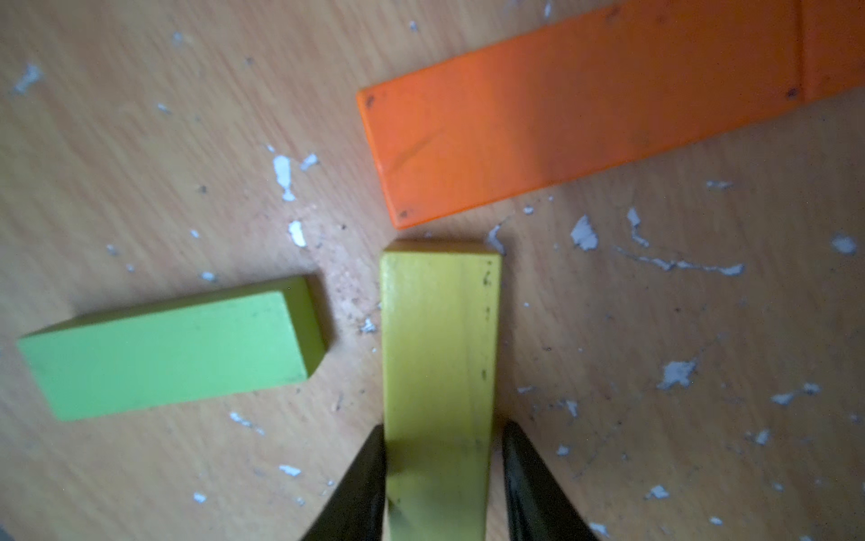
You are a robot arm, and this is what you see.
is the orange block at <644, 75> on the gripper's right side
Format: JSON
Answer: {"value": true}
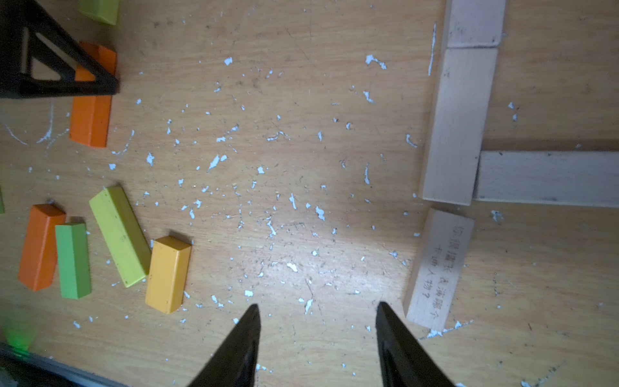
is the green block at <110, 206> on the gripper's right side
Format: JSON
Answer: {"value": false}
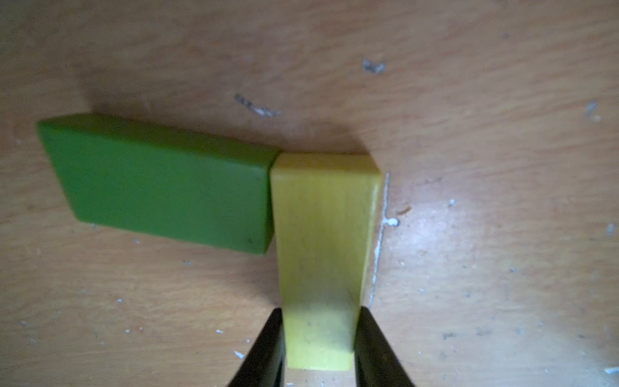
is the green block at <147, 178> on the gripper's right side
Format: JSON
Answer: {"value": false}
